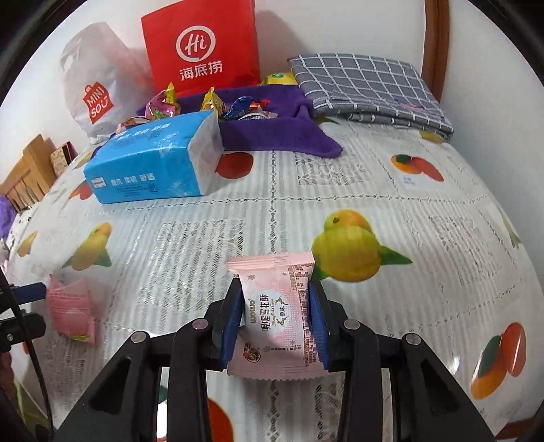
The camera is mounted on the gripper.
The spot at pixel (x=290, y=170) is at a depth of 21 cm.
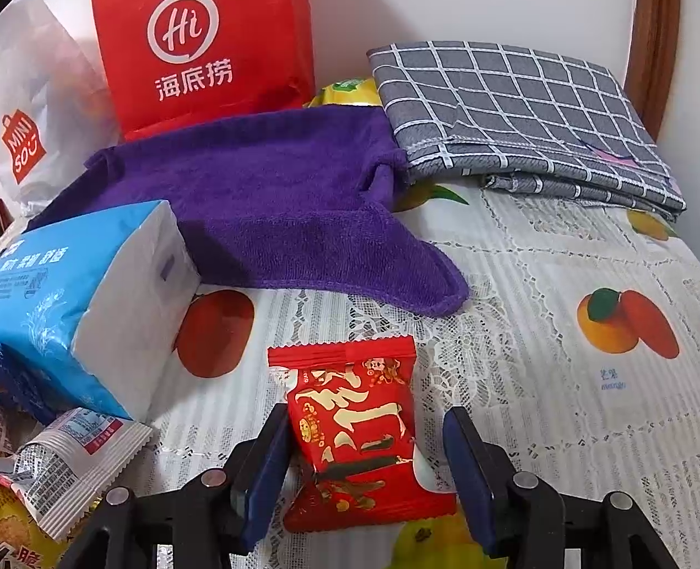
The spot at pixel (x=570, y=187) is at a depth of 23 cm.
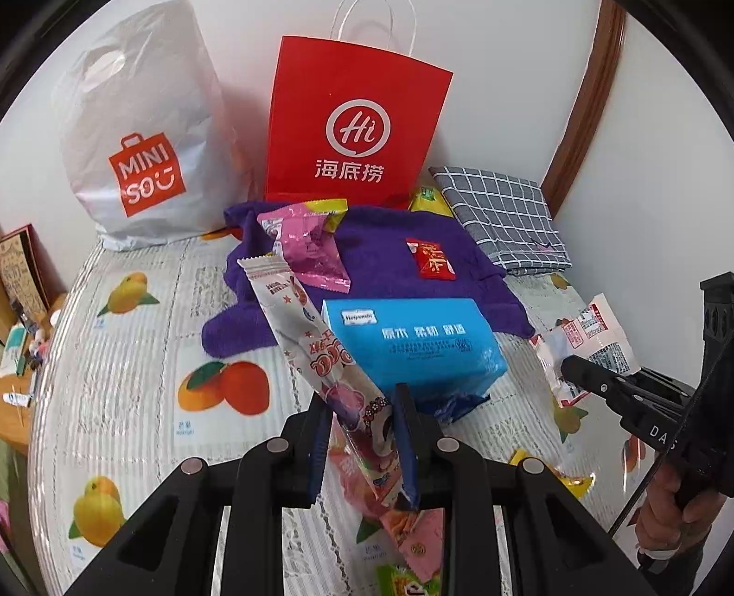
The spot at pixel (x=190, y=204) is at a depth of 29 cm.
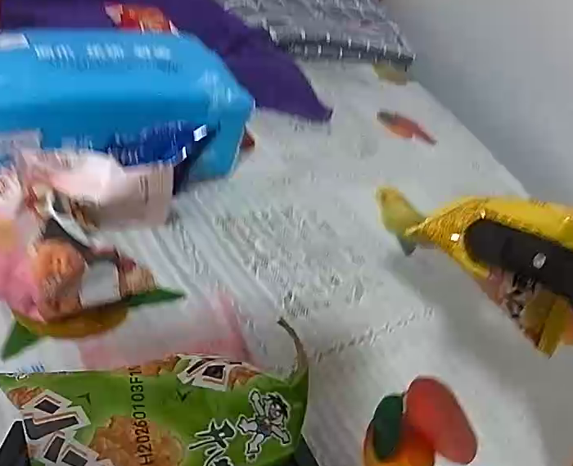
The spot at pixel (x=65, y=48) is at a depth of 24 cm.
